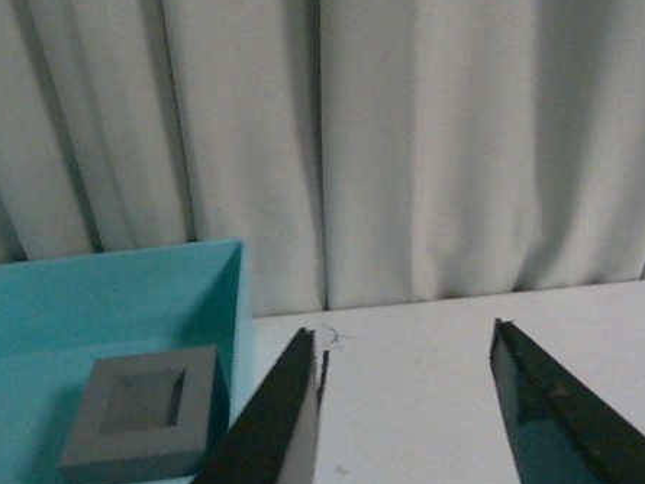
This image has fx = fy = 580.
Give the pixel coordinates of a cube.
(145,412)

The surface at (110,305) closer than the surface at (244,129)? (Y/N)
N.

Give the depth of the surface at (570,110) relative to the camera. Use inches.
About 18.5 inches.

